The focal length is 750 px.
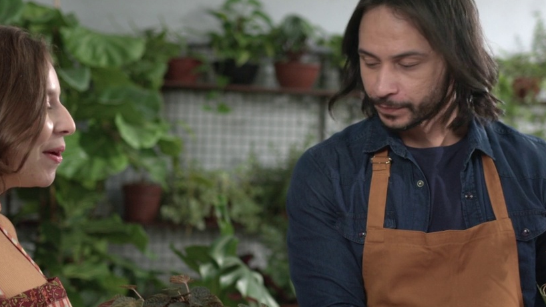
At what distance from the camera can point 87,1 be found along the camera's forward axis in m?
4.03

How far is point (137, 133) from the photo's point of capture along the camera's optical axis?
11.2 feet

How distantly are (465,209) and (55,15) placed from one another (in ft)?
7.68

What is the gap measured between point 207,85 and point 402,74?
2492mm

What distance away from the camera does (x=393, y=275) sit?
1.55m

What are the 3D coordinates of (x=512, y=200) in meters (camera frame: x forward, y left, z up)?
(1.63, -0.53, -0.10)

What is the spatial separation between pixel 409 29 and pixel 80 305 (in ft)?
6.31

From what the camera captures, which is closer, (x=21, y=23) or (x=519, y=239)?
(x=519, y=239)

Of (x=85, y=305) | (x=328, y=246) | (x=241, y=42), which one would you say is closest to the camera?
(x=328, y=246)

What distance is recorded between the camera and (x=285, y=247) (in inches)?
151

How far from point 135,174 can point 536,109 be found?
2386 mm

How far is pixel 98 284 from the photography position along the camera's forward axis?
3377 millimetres

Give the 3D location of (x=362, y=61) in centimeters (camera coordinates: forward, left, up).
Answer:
(167, -20, 21)

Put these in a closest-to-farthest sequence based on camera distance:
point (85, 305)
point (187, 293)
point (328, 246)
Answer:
point (187, 293), point (328, 246), point (85, 305)

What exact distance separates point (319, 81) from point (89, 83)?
51.1 inches

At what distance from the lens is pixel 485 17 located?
176 inches

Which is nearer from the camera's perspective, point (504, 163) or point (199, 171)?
point (504, 163)

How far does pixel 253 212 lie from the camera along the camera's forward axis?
3968 mm

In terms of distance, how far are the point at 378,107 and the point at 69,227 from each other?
2.12m

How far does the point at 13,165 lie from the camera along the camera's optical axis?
1284 mm

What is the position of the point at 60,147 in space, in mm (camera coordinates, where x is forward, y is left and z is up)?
(1347, 378, 11)

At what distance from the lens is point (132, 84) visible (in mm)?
3577

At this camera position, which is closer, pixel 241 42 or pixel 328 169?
pixel 328 169
